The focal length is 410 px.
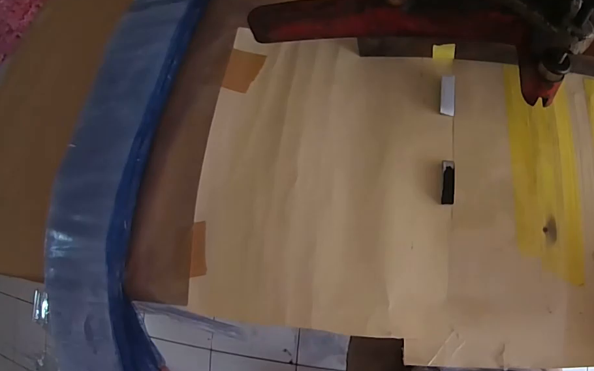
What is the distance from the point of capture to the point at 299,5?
331mm

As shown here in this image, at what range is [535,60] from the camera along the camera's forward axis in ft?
0.819

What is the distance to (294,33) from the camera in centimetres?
34.2

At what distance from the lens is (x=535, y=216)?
281 millimetres

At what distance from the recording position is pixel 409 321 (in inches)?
10.92

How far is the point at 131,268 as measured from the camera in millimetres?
375

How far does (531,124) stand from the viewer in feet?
1.014

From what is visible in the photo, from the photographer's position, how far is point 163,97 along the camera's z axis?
1.359 feet

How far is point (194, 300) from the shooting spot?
33.5 centimetres
